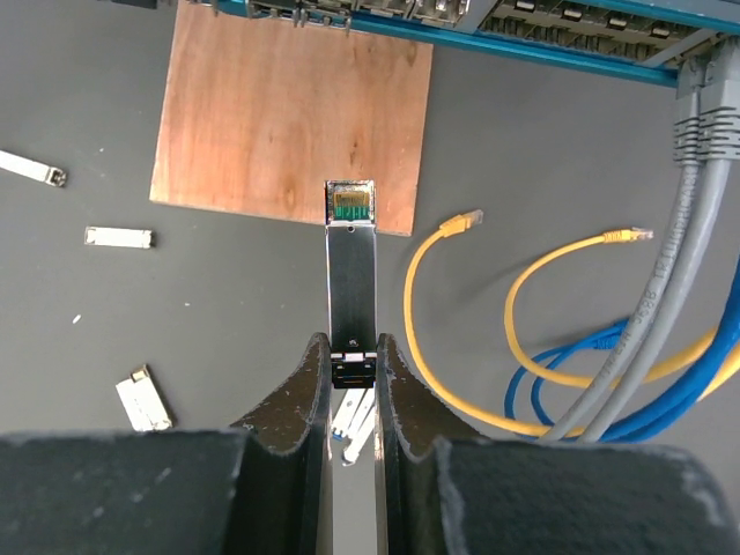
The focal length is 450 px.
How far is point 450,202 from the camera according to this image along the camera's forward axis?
1.342 feet

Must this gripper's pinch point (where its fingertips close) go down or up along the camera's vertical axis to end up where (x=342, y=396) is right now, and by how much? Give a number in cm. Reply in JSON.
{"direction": "down", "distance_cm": 7.9}

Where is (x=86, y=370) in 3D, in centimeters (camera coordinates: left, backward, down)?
(23.6, -37.4, 7.4)

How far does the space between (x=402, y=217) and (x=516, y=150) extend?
127 mm

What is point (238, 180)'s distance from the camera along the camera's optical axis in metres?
0.38

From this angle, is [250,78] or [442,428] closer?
[442,428]

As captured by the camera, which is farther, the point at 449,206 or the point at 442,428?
the point at 449,206

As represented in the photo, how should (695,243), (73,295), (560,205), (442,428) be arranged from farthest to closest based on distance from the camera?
(560,205)
(73,295)
(695,243)
(442,428)

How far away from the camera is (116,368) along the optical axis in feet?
1.23

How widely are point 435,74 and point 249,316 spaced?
0.895 feet

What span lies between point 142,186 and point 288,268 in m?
0.14

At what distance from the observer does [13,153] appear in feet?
1.22

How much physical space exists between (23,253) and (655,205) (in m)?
0.56

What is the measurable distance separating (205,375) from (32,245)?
0.582ft

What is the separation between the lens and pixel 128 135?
0.38 metres

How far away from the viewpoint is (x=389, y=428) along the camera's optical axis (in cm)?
8.2

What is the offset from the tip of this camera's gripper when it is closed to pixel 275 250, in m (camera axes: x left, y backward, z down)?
(0.077, -0.243, -0.047)

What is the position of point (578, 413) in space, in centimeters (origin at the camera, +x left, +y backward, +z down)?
(-8.8, -19.0, 5.6)

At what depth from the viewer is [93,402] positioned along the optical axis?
37.3cm

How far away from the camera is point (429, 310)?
40.6 centimetres

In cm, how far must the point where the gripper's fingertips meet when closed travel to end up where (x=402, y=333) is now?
25.7

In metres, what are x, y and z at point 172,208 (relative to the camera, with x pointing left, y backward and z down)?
(0.167, -0.383, -0.062)

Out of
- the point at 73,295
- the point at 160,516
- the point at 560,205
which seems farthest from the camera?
the point at 560,205

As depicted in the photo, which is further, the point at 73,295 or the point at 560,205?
the point at 560,205

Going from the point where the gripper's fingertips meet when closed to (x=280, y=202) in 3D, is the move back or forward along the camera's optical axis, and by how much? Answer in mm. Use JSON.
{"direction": "forward", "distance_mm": 235}

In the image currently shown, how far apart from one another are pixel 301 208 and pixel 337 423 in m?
0.19

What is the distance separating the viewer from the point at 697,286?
43.6 cm
